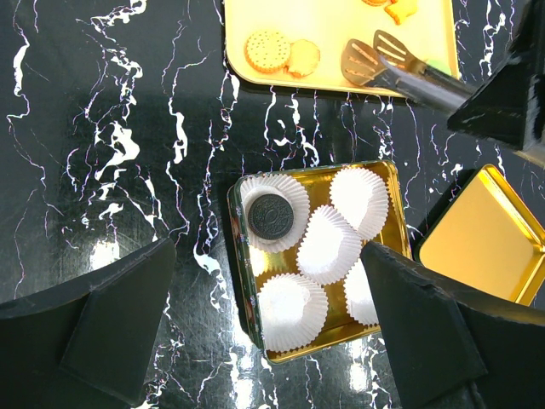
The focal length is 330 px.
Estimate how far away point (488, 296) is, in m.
0.087
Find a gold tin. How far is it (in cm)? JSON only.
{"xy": [341, 328], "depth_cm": 33.1}
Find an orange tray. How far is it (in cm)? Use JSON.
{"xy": [328, 23], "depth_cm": 39.2}
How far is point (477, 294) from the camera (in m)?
0.089
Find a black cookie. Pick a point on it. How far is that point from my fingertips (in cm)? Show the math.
Where the fingertips would meet: pixel (269, 250), depth: about 14.9 cm
Black cookie: pixel (271, 212), depth: about 33.2 cm
Ahead = object depth - fingertip depth = 33.2 - 14.9 = 18.3 cm
Right of the fingertips: about -0.1 cm
Down from the fingertips: about -1.4 cm
Total distance = sqrt(ahead^2 + right^2 + down^2) = sqrt(18.3^2 + (-0.1)^2 + (-1.4)^2) = 18.4 cm
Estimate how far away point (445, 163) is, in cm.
43.1
